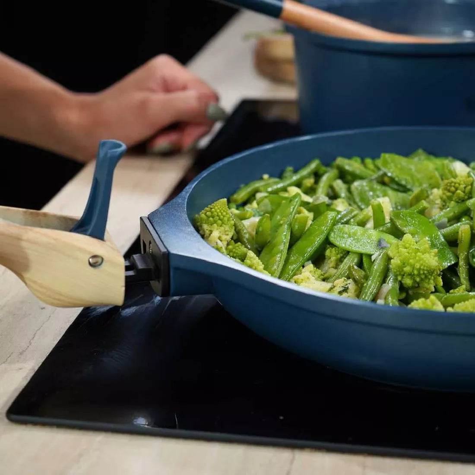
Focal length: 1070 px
Pixel (x=125, y=189) is further than the snap pea at (x=280, y=239) by how much (inches)?
about 8.8 in
Measure the romanesco floret at (x=415, y=263) to the snap pea at (x=280, y=239), straight line. [inches]
about 4.2 in
So how far away from us is the romanesco floret at (x=415, y=263) in this picture (inches)?
about 25.4 in
camera distance: pixel (x=355, y=50) less than pixel (x=396, y=396)? True or false?
false
How far is pixel (x=125, y=189) away from pixel (x=396, y=396) (inches)?
about 15.3 in
Q: distance between pixel (x=439, y=366) and pixel (x=355, y=50) (inches)?
about 14.7 in
